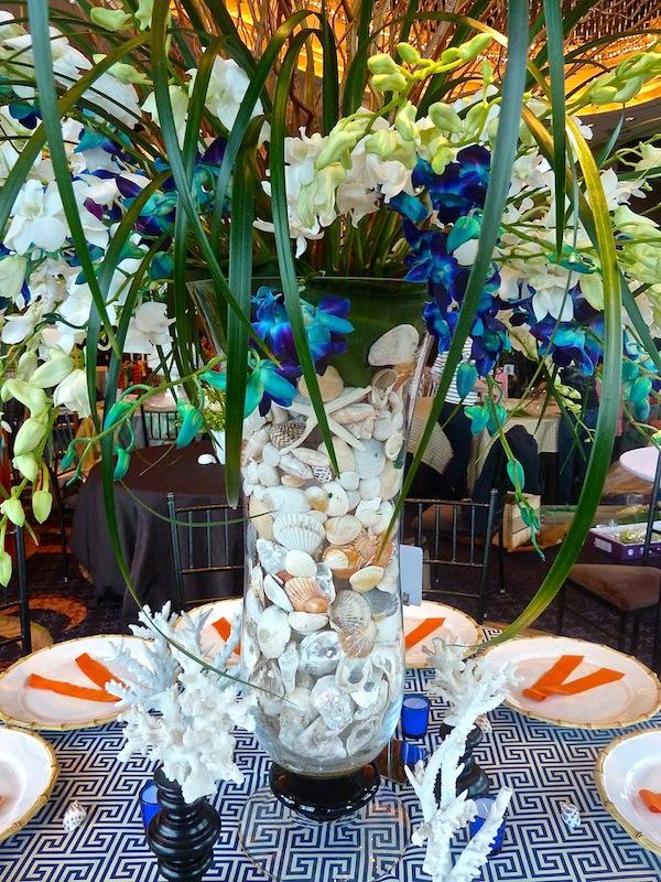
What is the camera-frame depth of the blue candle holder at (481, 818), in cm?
87.2
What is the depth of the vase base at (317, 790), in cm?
91.2
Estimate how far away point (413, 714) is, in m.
1.095
